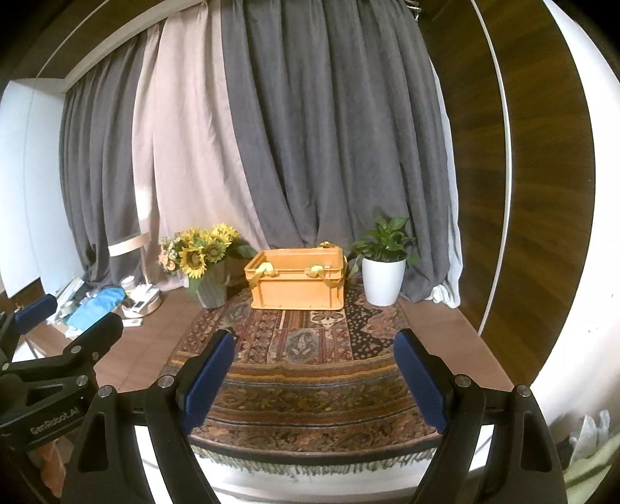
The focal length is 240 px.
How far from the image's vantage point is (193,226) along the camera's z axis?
81.2cm

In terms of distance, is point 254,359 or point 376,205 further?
point 376,205

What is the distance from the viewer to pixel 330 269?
2.197 ft

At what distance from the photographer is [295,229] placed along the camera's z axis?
2.702 feet

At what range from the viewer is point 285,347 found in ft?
1.904

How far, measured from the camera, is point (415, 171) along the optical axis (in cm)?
59.2

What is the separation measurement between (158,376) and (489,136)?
102.7 centimetres

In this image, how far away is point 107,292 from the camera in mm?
806

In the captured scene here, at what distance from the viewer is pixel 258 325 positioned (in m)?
0.675

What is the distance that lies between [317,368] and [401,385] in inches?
7.52

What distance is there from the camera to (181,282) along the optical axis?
94.3 centimetres

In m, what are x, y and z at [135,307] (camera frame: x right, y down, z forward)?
(-0.652, 0.151, 0.694)

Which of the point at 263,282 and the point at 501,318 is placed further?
the point at 263,282

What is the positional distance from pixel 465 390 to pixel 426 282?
70.8 centimetres

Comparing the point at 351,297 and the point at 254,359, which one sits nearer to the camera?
the point at 254,359

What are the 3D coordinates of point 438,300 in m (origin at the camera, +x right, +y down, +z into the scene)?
(0.420, 0.115, 0.713)

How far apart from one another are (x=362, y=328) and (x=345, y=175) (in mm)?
480

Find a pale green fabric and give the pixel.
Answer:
(593, 471)
